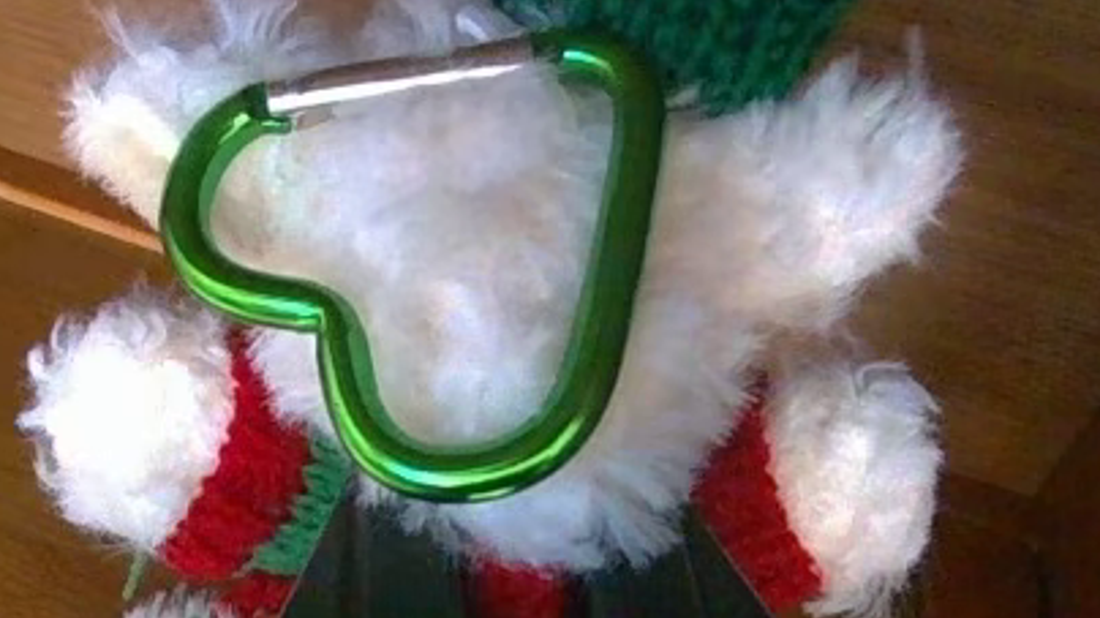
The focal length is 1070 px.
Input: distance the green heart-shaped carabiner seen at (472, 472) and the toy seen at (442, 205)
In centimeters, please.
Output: 2.0
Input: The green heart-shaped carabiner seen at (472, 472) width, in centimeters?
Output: 3.2
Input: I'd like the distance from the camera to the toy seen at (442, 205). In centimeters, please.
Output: 8.0
